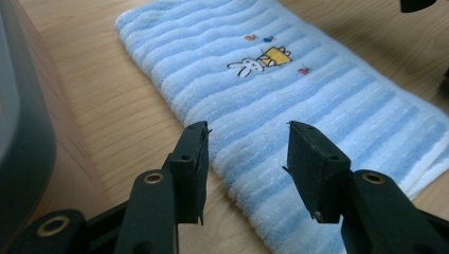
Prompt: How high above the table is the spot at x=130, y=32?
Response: 17 millimetres

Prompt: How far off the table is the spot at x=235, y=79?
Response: 16 millimetres

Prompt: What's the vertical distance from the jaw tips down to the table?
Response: 37 millimetres

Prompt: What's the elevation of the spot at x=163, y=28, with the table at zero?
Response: 17 millimetres

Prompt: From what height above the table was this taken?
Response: 133 millimetres

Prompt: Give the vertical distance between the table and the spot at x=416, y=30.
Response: 0 millimetres

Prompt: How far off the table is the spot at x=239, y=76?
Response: 15 millimetres

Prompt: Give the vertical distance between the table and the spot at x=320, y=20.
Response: 0 millimetres

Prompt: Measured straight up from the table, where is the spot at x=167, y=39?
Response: 18 millimetres

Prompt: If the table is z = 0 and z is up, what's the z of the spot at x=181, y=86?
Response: 18 millimetres

